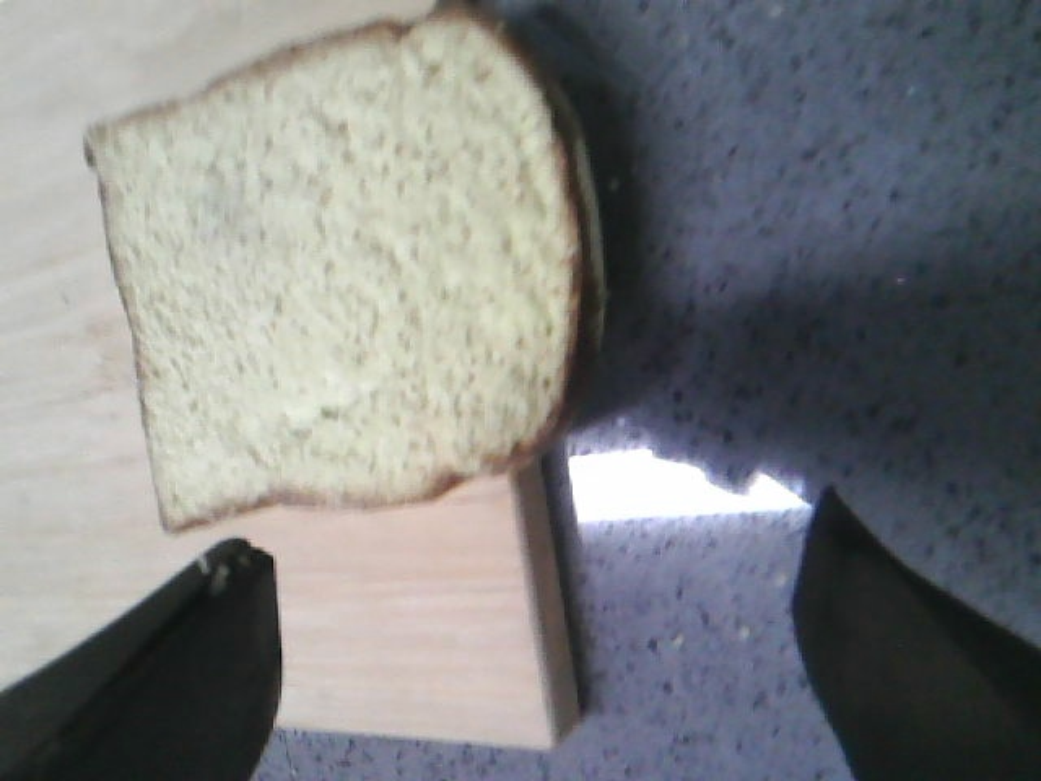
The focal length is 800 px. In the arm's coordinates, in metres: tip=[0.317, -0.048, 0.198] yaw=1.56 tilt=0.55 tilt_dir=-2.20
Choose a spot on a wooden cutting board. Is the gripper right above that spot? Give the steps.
Wooden cutting board: pixel (425, 617)
Where the gripper would land: (699, 481)
Offset right in the picture ≈ -0.071 m
Offset up in the picture ≈ -0.039 m
Picture right, in the arm's axes = (cos(yaw), sin(yaw)) = (cos(1.56), sin(1.56)) = (0.011, 1.000)
Picture up, in the arm's axes = (-sin(yaw), cos(yaw)) = (-1.000, 0.011)
Move = offset right × picture right + offset up × picture up = -0.071 × (0.011, 1.000) + (-0.039) × (-1.000, 0.011) = (0.038, -0.071) m
New position = tip + move = (0.317, -0.048) + (0.038, -0.071) = (0.355, -0.119) m
Distance to move = √(0.038² + (-0.071)²) = 0.081 m
Lined up (within 0.02 m)? 0.081 ≥ 0.02, so no
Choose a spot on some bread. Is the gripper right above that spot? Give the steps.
Bread: pixel (352, 228)
Where the gripper would land: (699, 481)
Offset right in the picture ≈ -0.075 m
Offset up in the picture ≈ 0.064 m
Picture right, in the arm's axes = (cos(yaw), sin(yaw)) = (cos(1.56), sin(1.56)) = (0.011, 1.000)
Picture up, in the arm's axes = (-sin(yaw), cos(yaw)) = (-1.000, 0.011)
Move = offset right × picture right + offset up × picture up = -0.075 × (0.011, 1.000) + 0.064 × (-1.000, 0.011) = (-0.065, -0.074) m
New position = tip + move = (0.317, -0.048) + (-0.065, -0.074) = (0.252, -0.122) m
Distance to move = √((-0.065)² + (-0.074)²) = 0.098 m
Lined up (within 0.02 m)? 0.098 ≥ 0.02, so no
